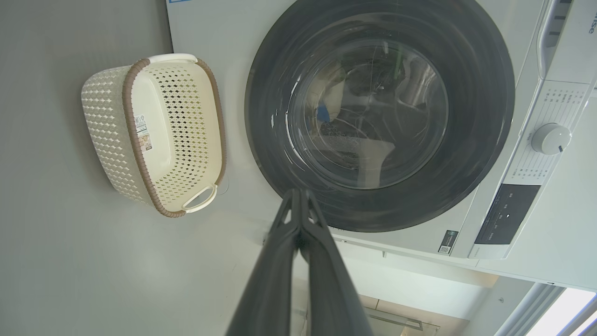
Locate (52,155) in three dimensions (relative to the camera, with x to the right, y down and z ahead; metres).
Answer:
(-0.403, -0.011, 0.352)

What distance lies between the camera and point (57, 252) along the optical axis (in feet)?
1.212

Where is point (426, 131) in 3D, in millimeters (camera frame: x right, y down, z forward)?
(250, -59, 436)

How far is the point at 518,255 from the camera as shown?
0.508m

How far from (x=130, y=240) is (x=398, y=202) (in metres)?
0.598

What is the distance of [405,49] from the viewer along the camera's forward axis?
0.385 metres

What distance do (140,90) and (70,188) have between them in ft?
0.745

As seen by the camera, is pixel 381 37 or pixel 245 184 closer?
pixel 381 37

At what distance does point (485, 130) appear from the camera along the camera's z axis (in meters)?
0.373

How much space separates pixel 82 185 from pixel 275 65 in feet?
1.379

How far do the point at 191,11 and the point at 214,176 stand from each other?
1.178ft

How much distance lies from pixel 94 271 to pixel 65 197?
0.169 metres

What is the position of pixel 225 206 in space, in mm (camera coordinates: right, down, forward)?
(-198, 120, 615)

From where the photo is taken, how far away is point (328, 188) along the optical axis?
0.516m

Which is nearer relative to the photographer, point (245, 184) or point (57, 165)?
point (57, 165)

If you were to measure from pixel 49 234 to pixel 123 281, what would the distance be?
0.693ft

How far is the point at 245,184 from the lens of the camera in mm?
570

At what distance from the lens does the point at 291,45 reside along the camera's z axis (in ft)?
1.350

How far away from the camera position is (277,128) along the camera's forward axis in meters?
0.486

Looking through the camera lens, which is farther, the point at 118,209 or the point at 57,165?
the point at 118,209

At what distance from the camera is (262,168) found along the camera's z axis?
0.497 metres
